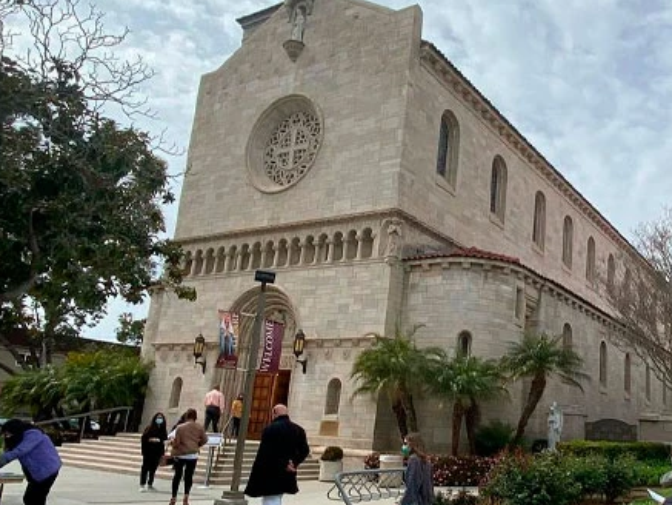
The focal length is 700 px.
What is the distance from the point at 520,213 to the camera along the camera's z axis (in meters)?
31.6

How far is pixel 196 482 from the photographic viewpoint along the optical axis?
18.5 metres

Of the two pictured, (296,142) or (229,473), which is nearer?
(229,473)

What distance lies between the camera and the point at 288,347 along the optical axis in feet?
83.3

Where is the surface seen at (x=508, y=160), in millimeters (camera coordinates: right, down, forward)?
(7806, -4117, 30984)

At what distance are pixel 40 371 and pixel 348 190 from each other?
15.0 m

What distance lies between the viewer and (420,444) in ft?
26.9

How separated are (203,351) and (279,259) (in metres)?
4.44

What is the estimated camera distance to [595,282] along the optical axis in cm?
3832

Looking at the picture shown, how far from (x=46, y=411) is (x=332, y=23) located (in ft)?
63.7

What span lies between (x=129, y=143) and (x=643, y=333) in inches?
706

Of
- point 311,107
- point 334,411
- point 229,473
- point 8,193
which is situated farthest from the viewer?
point 311,107

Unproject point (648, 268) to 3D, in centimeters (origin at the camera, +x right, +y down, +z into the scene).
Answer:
(1067, 55, 2299)

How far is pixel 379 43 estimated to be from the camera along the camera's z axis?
26.2 meters

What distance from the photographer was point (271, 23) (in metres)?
30.2

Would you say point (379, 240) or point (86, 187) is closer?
point (86, 187)

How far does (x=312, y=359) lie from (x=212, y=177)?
32.9ft

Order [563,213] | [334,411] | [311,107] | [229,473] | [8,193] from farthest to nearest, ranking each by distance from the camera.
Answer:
[563,213], [311,107], [334,411], [229,473], [8,193]

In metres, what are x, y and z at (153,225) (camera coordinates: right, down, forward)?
(-3.23, -0.47, 12.77)

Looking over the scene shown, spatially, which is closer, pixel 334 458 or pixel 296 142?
pixel 334 458

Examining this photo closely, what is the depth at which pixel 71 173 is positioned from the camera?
1099 centimetres

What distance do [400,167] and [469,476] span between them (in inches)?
494

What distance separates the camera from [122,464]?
72.3 feet
